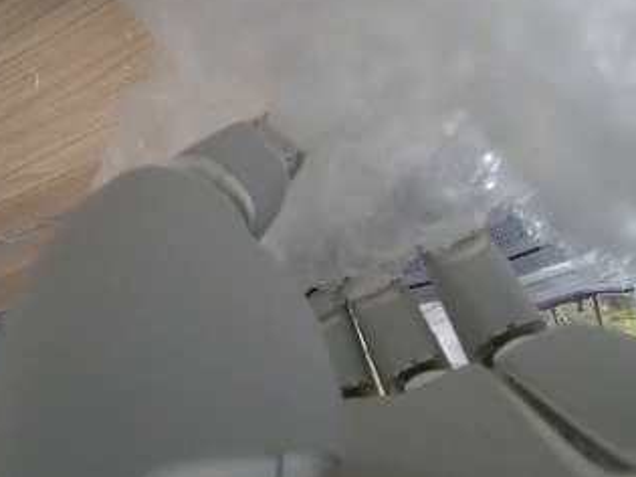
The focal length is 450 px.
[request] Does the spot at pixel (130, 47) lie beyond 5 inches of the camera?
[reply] yes
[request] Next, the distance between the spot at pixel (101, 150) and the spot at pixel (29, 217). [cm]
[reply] 14.4 centimetres
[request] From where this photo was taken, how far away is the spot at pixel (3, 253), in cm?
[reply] 51.9 centimetres
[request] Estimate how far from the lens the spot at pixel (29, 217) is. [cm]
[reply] 44.9 centimetres
